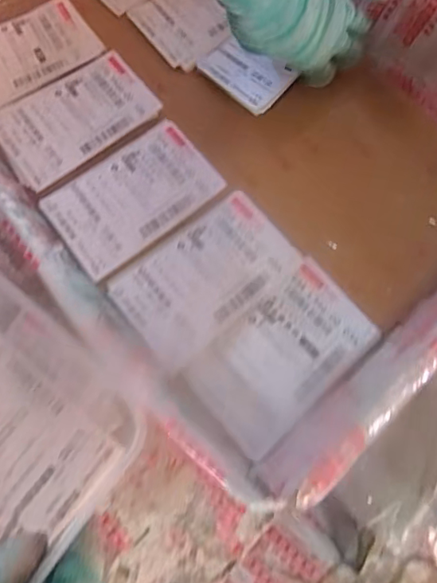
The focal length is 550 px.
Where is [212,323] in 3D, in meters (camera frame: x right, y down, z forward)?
(-0.005, 0.020, 0.422)

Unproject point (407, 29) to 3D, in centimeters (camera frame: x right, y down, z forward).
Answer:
(16.4, -22.6, 44.6)

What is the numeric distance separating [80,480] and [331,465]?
18.3 cm

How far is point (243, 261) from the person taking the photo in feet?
1.418

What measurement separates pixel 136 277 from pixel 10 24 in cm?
27.2

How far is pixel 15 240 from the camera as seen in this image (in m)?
0.369

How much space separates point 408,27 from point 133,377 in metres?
0.366

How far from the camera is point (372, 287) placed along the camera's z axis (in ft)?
1.487

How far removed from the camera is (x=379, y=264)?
1.501ft

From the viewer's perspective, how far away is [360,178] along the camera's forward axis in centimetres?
47.2

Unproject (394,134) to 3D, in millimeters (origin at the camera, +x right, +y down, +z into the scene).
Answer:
(157, -143, 481)

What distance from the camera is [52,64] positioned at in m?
0.458

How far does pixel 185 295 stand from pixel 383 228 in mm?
176

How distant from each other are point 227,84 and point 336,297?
204 mm

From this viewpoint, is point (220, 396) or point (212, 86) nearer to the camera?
point (220, 396)

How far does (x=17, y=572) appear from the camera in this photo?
10.71 inches

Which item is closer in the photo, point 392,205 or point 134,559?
point 134,559

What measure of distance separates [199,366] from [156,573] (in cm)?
13.9

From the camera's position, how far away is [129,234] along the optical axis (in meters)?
0.428

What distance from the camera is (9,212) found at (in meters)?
0.369
